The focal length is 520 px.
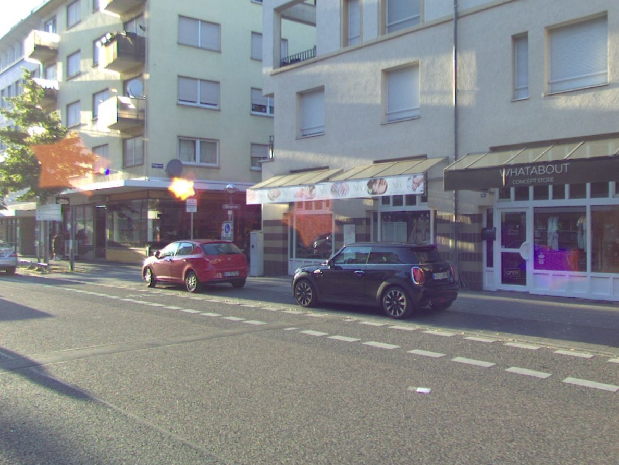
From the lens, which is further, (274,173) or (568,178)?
(274,173)

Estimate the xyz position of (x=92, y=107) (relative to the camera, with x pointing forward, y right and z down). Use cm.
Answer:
(3169, -1260, -714)

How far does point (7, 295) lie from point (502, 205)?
12.7 metres

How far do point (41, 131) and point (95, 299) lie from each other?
14166 millimetres

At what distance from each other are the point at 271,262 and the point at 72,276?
8548mm

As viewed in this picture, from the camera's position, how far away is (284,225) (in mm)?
19210

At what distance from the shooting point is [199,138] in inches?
1098

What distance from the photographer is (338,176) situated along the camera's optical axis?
1656 centimetres

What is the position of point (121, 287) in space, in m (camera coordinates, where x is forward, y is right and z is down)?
(17.26, -5.92, 1.68)

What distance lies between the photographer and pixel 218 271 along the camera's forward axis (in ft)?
47.5

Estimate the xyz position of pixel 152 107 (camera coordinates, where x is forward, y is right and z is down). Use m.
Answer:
(26.80, -7.75, -6.07)

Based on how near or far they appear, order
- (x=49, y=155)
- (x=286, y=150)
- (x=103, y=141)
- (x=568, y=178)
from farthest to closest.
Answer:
(x=103, y=141) > (x=49, y=155) > (x=286, y=150) > (x=568, y=178)

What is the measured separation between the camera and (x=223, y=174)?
28489mm

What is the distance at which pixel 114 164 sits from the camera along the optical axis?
2947cm

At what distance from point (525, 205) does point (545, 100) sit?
2.53 metres

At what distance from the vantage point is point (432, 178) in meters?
14.4

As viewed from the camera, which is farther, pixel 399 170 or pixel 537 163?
pixel 399 170

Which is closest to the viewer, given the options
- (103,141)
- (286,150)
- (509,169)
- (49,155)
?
(509,169)

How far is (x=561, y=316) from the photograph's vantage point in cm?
970

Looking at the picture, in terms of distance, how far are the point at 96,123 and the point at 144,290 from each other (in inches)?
728

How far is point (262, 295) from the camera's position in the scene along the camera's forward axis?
14.2 m

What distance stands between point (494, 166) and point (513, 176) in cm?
51

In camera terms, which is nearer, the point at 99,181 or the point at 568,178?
the point at 568,178
